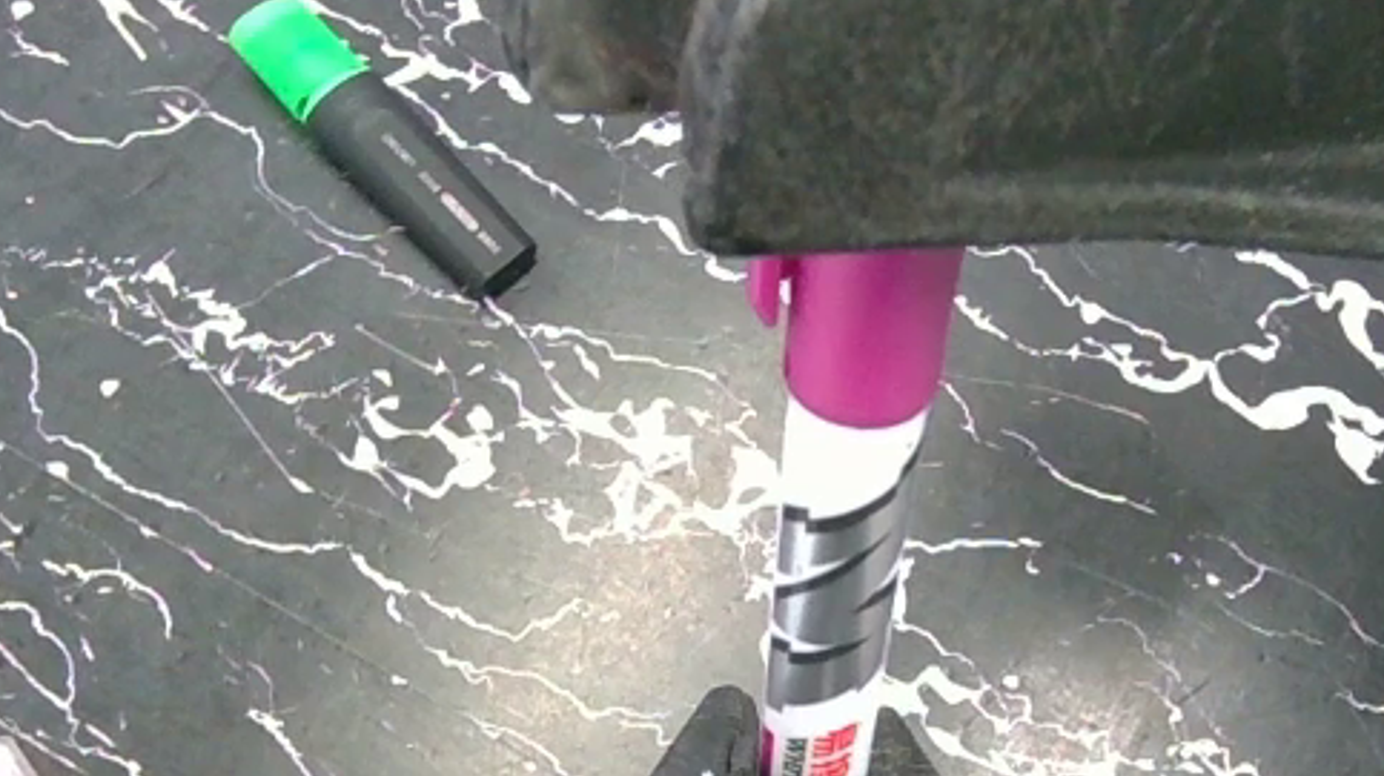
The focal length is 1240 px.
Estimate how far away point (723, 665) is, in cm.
35.6
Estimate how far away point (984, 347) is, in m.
0.39
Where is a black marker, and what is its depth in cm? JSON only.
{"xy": [371, 136], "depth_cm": 36.0}
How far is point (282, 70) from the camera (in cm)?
36.1
